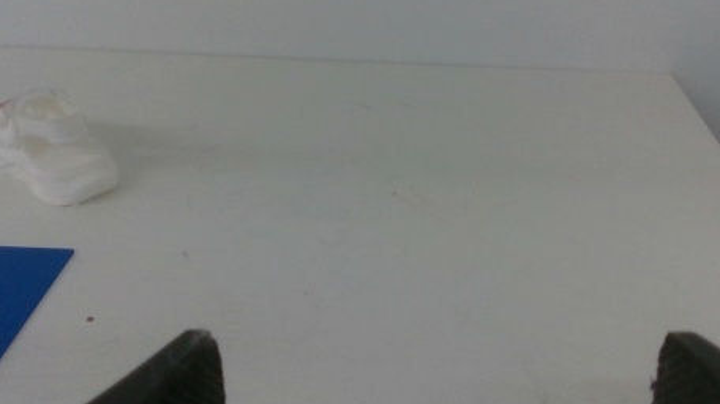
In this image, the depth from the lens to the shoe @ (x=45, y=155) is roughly 45.1 cm.
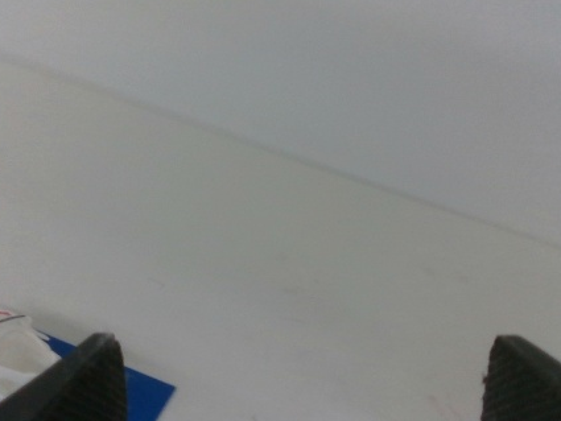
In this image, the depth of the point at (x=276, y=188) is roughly 58.2 cm.
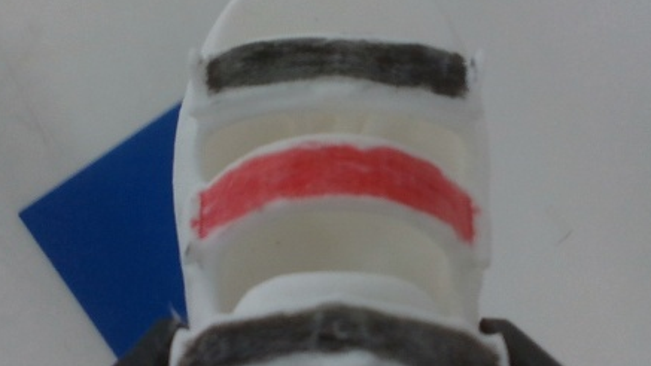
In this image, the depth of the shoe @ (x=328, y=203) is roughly 10.9 cm.
